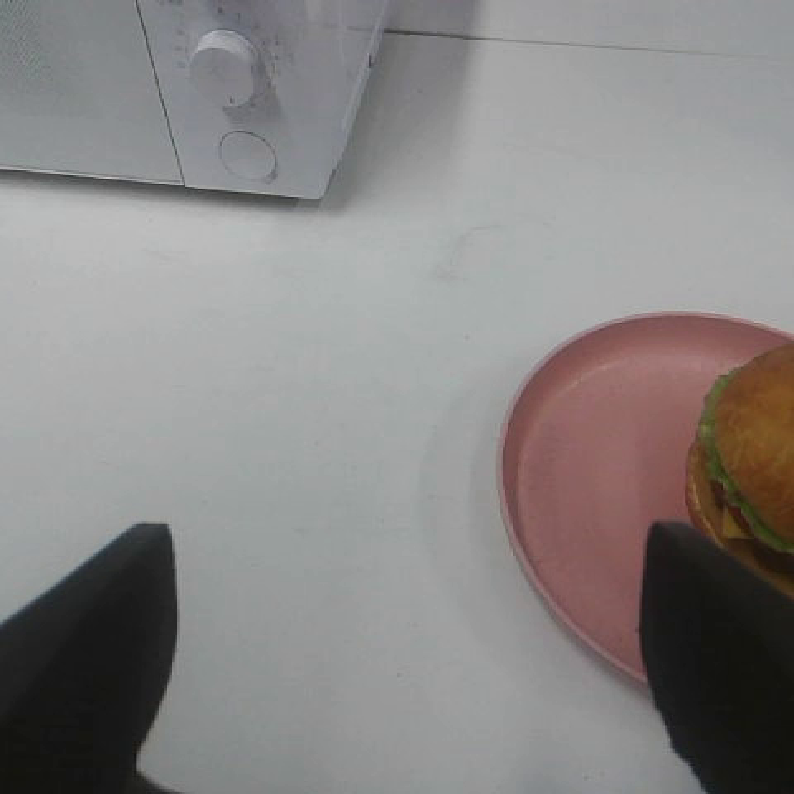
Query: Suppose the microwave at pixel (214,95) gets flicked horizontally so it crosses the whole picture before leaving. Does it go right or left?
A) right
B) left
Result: A) right
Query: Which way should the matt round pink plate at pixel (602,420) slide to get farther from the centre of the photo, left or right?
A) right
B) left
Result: A) right
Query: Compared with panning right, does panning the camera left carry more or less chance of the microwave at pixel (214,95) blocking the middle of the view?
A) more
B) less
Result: A) more
